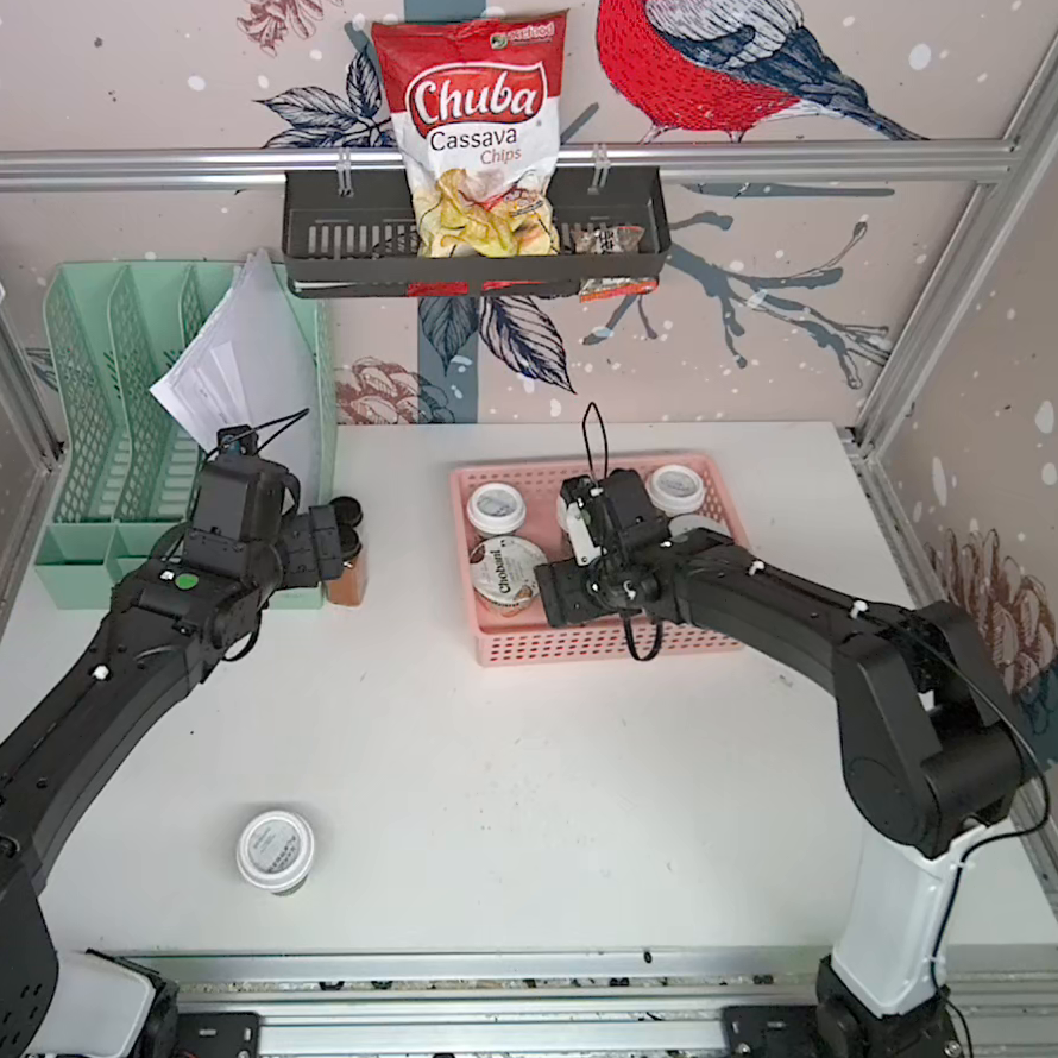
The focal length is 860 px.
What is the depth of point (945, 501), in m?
1.116
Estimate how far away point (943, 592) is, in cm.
111.6
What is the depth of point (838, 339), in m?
1.189
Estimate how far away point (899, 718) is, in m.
0.511
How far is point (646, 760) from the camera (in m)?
0.932
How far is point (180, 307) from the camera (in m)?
1.017
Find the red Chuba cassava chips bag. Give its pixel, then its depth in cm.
(479, 191), 87.0 cm
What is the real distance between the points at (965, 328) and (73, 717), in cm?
111.9
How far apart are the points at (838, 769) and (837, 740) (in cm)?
2.1
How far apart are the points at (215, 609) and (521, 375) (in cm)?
74.7
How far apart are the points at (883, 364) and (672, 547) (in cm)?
66.6
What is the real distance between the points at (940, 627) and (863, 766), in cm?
9.8
